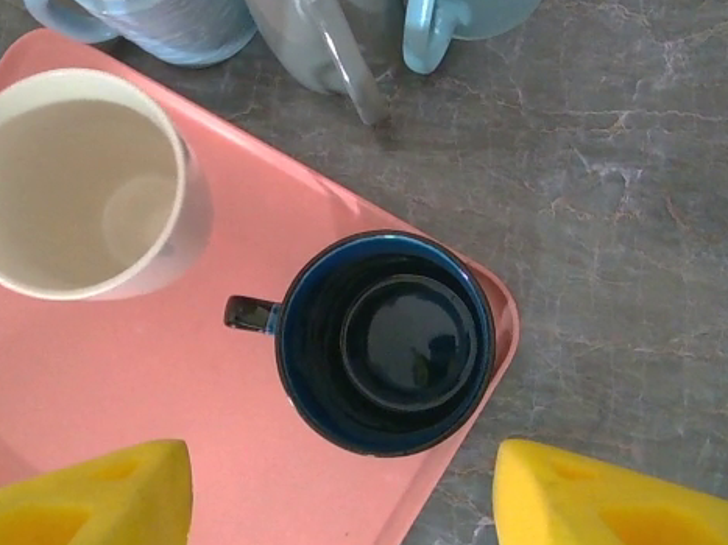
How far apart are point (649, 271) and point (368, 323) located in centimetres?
14.4

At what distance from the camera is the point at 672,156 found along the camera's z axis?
1.031 ft

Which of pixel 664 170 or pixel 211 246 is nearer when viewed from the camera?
pixel 664 170

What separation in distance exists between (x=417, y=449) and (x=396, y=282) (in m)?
0.10

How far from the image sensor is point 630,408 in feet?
1.00

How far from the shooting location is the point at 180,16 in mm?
311

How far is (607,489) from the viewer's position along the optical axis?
0.248 feet

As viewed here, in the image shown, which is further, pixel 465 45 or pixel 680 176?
pixel 465 45

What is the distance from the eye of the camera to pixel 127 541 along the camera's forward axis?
68mm

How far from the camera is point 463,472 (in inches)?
12.51

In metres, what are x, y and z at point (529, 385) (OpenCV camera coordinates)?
(0.084, 0.057, 0.316)

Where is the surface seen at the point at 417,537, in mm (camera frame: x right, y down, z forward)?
(27, 135, 319)

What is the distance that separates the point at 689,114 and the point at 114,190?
0.29 m

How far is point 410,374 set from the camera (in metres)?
0.32

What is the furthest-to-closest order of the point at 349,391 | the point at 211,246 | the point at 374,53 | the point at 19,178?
the point at 211,246
the point at 374,53
the point at 349,391
the point at 19,178

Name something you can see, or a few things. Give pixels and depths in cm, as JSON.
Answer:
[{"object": "pink tray", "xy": [25, 369], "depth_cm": 37.2}, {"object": "cream mug", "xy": [72, 182], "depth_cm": 25.1}, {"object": "dark blue mug", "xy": [382, 343], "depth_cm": 32.3}]

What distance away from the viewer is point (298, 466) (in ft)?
1.09

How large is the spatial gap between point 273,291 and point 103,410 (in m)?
0.12
